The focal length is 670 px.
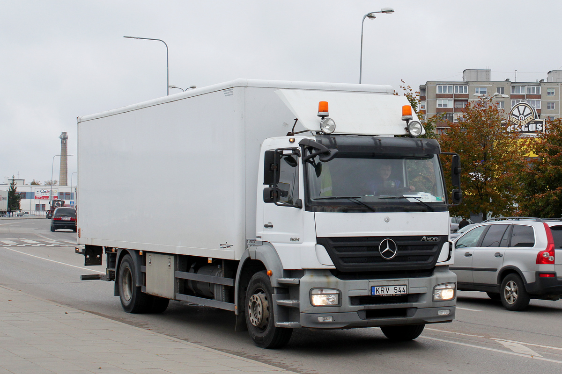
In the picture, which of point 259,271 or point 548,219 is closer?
point 259,271

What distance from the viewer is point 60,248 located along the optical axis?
30.5 metres

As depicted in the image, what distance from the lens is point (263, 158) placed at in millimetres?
8141

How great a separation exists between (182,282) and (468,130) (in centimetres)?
2175

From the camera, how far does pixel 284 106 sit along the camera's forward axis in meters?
8.50

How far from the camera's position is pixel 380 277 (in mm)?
7566

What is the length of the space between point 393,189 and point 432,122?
20119mm

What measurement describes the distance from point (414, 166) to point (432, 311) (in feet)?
5.56

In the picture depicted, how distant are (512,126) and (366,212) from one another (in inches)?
989

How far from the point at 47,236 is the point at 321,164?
118ft

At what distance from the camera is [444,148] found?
97.3 feet

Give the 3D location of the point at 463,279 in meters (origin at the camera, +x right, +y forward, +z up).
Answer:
(3.60, 13.27, -1.83)

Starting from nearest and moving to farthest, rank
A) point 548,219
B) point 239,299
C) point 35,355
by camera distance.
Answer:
point 35,355
point 239,299
point 548,219

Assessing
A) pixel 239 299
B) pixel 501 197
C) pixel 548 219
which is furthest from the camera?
pixel 501 197

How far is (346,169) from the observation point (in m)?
7.53

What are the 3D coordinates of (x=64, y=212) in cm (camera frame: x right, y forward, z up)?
(-1539, 4791, -182)

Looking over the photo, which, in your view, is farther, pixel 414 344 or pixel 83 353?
pixel 414 344

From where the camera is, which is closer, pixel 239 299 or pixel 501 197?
pixel 239 299

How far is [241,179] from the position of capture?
27.3ft

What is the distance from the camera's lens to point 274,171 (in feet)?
25.2

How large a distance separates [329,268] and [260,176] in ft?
5.06

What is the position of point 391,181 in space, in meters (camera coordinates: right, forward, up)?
(1.26, 7.68, 0.07)

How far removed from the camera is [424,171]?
7945 millimetres
